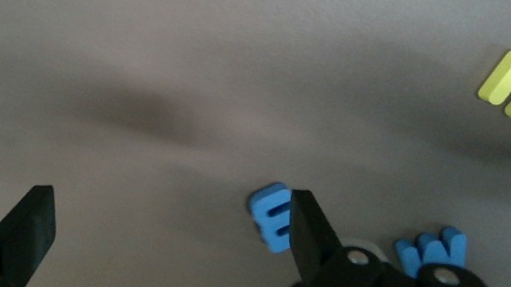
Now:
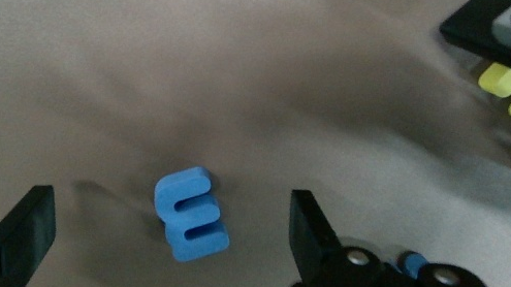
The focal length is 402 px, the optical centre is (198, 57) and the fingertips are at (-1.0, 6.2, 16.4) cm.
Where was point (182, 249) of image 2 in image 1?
[275, 244]
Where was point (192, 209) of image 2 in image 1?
[280, 213]
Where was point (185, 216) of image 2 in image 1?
[275, 219]
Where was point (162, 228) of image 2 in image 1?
[258, 229]
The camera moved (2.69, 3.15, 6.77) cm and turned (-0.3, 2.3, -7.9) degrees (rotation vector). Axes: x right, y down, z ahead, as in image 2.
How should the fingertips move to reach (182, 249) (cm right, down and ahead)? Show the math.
In image 1: (275, 244)
Lens distortion: small
Corrected for the turn = (275, 244) rotated by (0.3, -2.3, 7.9) degrees = (232, 248)
Parallax in x = 232 − 182 = 50 px
Pixels from centre = 232 − 198 = 34 px
Depth = (focal length × move right − pixels from centre × move ahead) / parallax = (402 × 2.69 − 34 × 6.77) / 50 = (1081.38 − 230.18) / 50 = 851.2 / 50 = 17.0 cm
Right of the camera = (x − centre x) × depth / focal length = (182 − 198) × 17.0 / 402 = -0.7 cm
Down from the camera = (y − centre y) × depth / focal length = (249 − 57) × 17.0 / 402 = 8.1 cm
Offset = (right, down, depth) − fingertips = (-0.7, 8.1, 17.0) − (-1.0, 6.2, 16.4) = (0.3, 1.9, 0.6) cm
Between the fingers? no
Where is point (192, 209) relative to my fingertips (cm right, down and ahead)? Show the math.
In image 1: (280, 213)
Lens distortion: small
Corrected for the turn = (280, 213) rotated by (0.3, -2.3, 7.9) degrees = (241, 218)
Parallax in x = 241 − 192 = 49 px
Pixels from centre = 241 − 198 = 43 px
Depth = (focal length × move right − pixels from centre × move ahead) / parallax = (402 × 2.69 − 43 × 6.77) / 49 = (1081.38 − 291.11) / 49 = 790.27 / 49 = 16.1 cm
Right of the camera = (x − centre x) × depth / focal length = (192 − 198) × 16.1 / 402 = -0.2 cm
Down from the camera = (y − centre y) × depth / focal length = (209 − 57) × 16.1 / 402 = 6.1 cm
Offset = (right, down, depth) − fingertips = (-0.2, 6.1, 16.1) − (-1.0, 6.2, 16.4) = (0.8, -0.1, -0.3) cm
Between the fingers? yes
